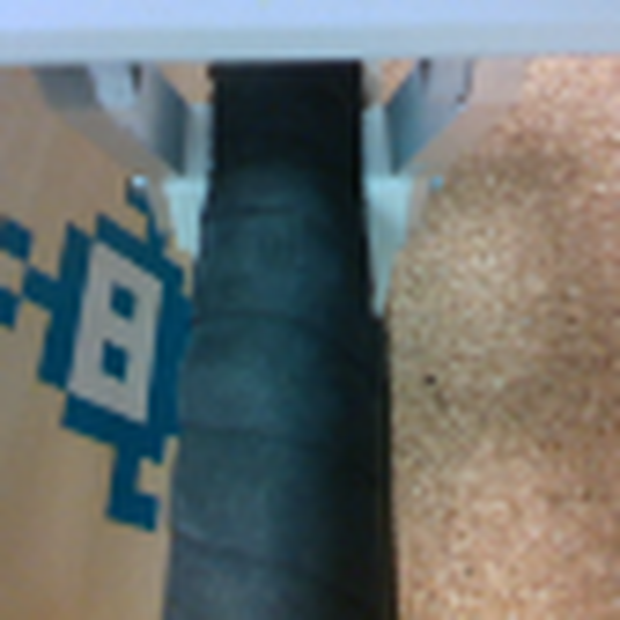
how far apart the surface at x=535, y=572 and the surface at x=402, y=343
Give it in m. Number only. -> 0.086
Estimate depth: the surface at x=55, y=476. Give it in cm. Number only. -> 17.9
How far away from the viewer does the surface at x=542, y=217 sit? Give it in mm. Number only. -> 266
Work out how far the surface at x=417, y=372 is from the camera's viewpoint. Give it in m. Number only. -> 0.265
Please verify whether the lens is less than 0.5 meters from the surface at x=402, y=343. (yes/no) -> Yes
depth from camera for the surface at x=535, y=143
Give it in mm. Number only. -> 277
